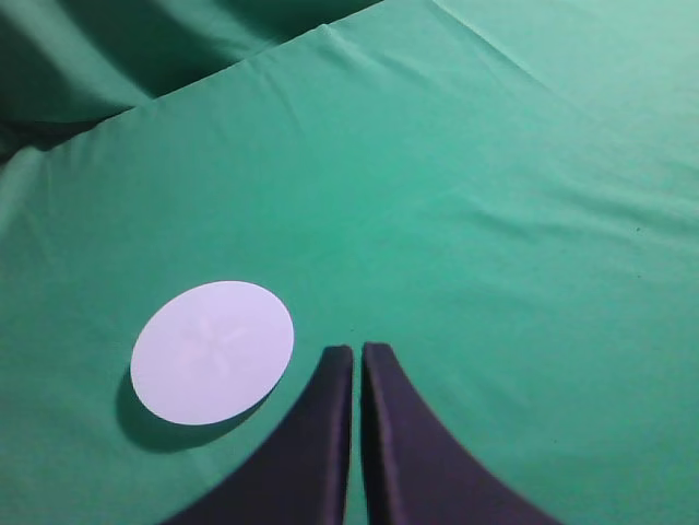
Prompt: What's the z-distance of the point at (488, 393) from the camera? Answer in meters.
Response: 0.330m

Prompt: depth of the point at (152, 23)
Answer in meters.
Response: 0.648m

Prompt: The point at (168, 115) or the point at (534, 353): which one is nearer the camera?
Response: the point at (534, 353)

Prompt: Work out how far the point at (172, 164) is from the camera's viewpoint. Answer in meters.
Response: 0.574m

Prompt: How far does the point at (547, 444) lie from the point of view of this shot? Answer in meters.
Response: 0.303m

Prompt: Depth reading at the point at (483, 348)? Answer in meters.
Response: 0.350m

